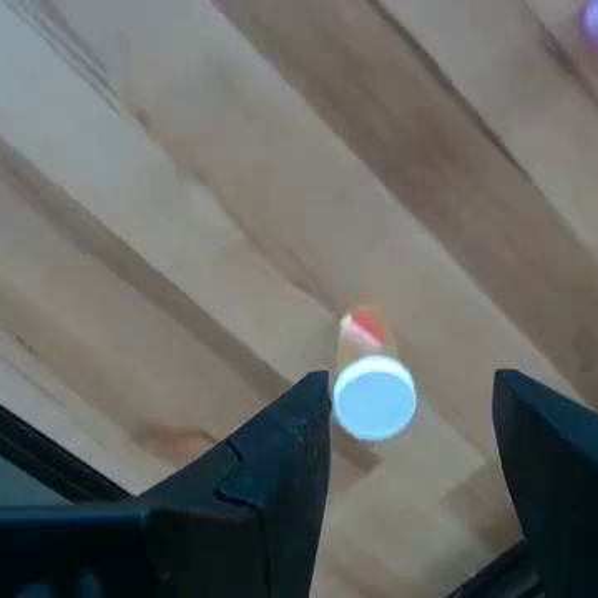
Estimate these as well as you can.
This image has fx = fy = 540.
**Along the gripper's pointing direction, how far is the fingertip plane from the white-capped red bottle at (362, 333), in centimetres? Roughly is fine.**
10

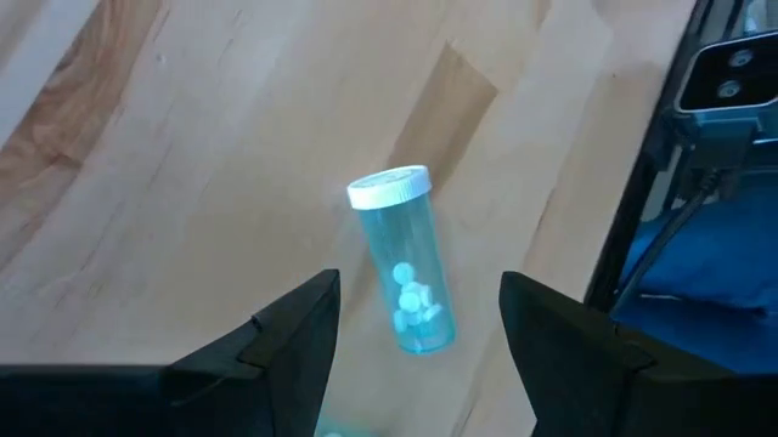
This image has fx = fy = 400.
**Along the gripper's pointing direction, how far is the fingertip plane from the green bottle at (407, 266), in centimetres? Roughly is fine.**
3

